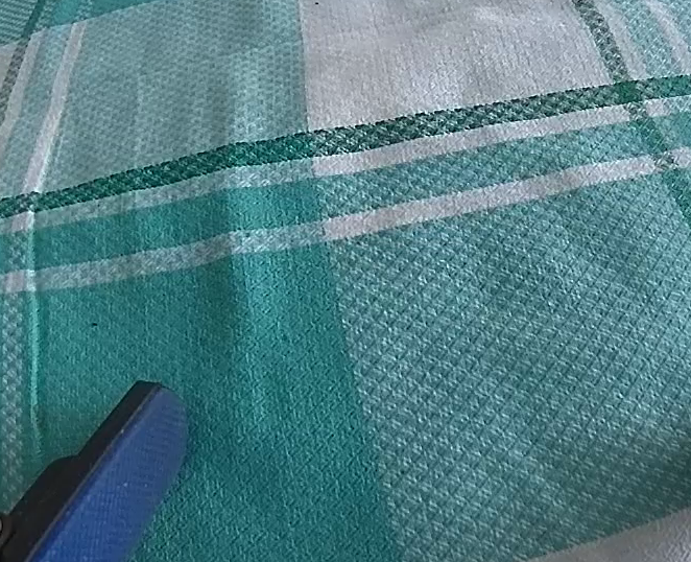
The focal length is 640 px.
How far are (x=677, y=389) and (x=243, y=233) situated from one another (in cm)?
9.4

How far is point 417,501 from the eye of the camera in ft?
0.349

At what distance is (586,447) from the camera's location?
0.106 m

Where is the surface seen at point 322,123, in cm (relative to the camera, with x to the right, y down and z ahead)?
(-0.6, -3.7, 15.1)

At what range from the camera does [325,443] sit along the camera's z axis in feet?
0.374

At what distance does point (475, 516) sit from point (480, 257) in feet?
0.171

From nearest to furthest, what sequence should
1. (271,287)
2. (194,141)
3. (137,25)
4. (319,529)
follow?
(319,529) < (271,287) < (194,141) < (137,25)

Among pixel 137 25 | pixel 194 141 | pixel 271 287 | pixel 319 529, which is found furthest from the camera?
pixel 137 25

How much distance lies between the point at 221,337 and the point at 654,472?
86 millimetres

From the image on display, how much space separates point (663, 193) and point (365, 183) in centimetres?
6.7

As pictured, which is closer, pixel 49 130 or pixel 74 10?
pixel 49 130

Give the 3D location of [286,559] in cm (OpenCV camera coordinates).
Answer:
(-1.2, 4.8, 10.5)

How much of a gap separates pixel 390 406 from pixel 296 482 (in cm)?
2.2

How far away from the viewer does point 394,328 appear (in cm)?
12.3

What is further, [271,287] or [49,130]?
[49,130]

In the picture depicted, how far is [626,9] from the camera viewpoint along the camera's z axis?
0.520ft

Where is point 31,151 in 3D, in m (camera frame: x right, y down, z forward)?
(-0.089, -0.033, 0.162)

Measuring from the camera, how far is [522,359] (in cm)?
11.6

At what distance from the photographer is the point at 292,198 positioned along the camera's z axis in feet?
0.464

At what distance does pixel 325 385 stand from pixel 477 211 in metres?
0.049

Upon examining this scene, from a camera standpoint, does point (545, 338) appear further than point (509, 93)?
No

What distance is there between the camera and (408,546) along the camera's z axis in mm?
103

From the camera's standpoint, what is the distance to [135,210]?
0.477ft
